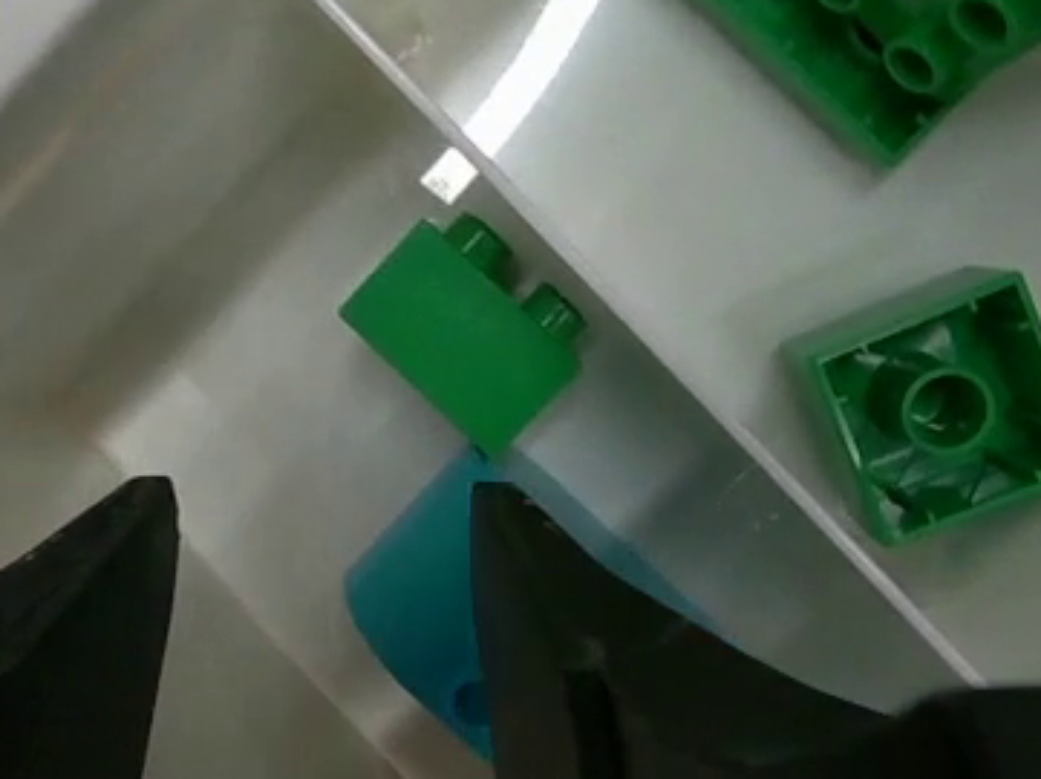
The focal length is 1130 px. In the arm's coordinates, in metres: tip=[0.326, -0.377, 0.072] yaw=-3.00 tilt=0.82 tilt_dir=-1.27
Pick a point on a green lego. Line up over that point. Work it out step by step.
Green lego: at (935, 388)
Where the gripper would land: (402, 445)
Offset right in the picture ≈ 0.086 m
Offset up in the picture ≈ 0.013 m
Picture right, in the arm's axes = (cos(yaw), sin(yaw)) = (cos(-3.00), sin(-3.00)) = (-0.990, -0.141)
Picture up, in the arm's axes = (-sin(yaw), cos(yaw)) = (0.141, -0.990)
Move = offset right × picture right + offset up × picture up = 0.086 × (-0.990, -0.141) + 0.013 × (0.141, -0.990) = (-0.083, -0.025) m
Goal = tip + move = (0.326, -0.377) + (-0.083, -0.025) = (0.243, -0.402) m
Distance to move = √((-0.083)² + (-0.025)²) = 0.087 m
Lined up already (within 0.02 m)? 0.087 ≥ 0.02, so no
